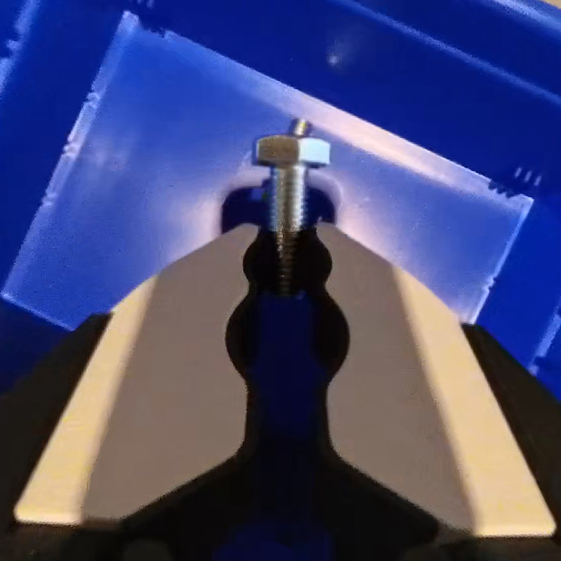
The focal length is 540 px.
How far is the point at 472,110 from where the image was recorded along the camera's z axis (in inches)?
6.63

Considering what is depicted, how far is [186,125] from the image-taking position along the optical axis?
0.219 meters

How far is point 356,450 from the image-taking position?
7.1 centimetres

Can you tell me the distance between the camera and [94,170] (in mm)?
222

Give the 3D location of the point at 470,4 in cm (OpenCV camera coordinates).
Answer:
(4.3, -6.3, 12.0)

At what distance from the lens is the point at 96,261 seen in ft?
0.736

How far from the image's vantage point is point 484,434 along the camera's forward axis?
7.3cm

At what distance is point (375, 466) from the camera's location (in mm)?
69

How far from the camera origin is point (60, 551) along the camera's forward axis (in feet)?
0.198

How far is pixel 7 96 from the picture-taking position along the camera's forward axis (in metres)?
0.175
